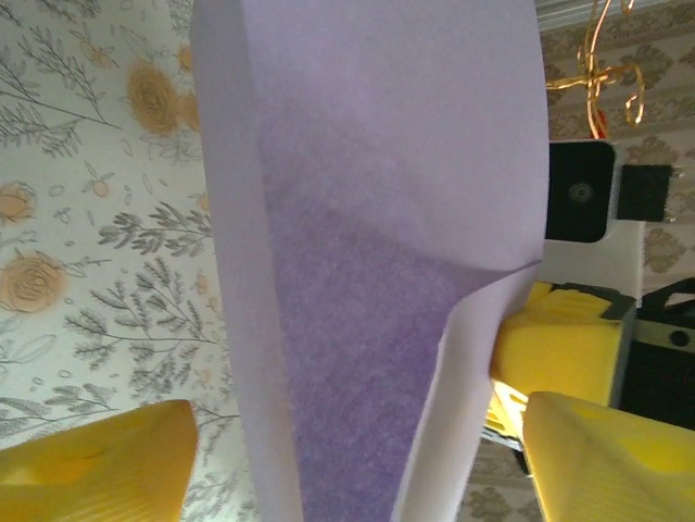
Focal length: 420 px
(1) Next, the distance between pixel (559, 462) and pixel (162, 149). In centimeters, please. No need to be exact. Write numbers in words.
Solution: twenty-nine centimetres
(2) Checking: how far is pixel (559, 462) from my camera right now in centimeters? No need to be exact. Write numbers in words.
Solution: eight centimetres
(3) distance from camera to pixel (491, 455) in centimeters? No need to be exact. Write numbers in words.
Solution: seventy-two centimetres
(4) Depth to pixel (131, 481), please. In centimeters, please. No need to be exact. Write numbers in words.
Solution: seven centimetres
